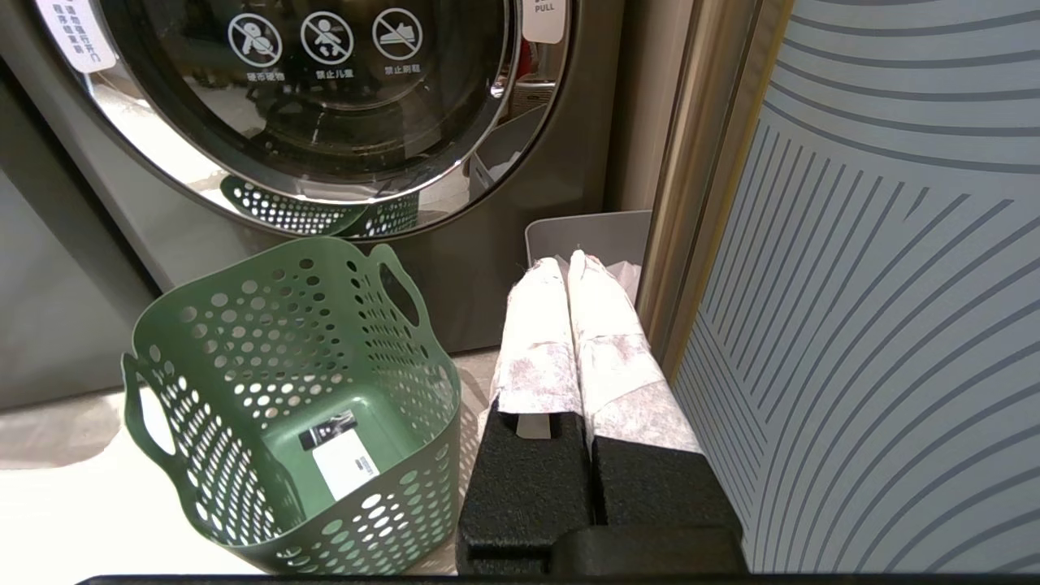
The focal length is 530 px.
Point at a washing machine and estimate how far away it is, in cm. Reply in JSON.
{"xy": [265, 123], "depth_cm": 60.8}
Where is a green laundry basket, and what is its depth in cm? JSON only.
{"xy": [279, 346], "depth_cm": 77.8}
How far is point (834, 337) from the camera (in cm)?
27.0
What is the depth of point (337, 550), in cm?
49.4
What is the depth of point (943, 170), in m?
0.20
